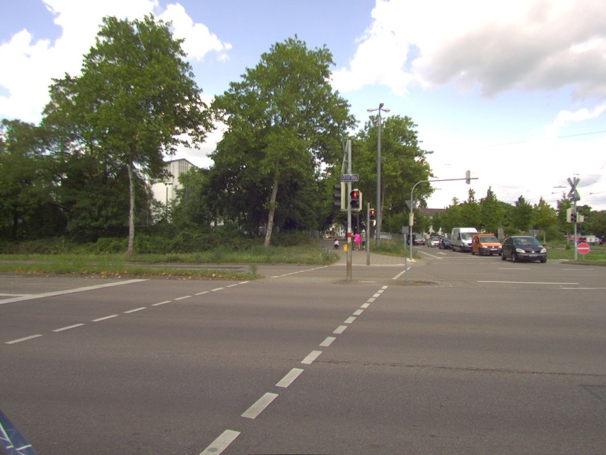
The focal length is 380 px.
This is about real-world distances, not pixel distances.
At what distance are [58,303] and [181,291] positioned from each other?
2.69 meters

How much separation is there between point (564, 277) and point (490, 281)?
13.5 feet

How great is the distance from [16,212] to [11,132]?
583 cm

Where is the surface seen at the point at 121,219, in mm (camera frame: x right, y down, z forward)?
(-12976, -548, 26681)

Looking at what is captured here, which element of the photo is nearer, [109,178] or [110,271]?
[110,271]

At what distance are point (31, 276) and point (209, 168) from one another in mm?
22967

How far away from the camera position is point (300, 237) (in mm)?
34992

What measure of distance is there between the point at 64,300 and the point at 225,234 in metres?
22.0

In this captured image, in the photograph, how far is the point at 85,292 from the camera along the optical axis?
942 centimetres

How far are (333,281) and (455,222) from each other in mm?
48752

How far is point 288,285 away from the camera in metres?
10.7

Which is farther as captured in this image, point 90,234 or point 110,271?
point 90,234

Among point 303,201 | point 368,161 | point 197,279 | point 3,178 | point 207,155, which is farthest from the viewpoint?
point 303,201

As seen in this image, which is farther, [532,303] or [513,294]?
[513,294]

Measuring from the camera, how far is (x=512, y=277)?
537 inches

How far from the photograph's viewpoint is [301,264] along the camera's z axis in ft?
65.7

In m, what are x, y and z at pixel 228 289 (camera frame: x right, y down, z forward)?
(-1.97, 1.59, 9.90)

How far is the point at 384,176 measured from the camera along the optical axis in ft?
115

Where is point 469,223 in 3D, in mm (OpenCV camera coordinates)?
(21058, -563, 48543)

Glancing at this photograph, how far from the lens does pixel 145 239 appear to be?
26828 millimetres

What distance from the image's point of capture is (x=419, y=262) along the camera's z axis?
2357cm

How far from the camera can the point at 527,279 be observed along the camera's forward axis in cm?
1297

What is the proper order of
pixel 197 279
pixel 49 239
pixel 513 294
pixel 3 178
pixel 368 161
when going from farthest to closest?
pixel 368 161
pixel 49 239
pixel 3 178
pixel 197 279
pixel 513 294
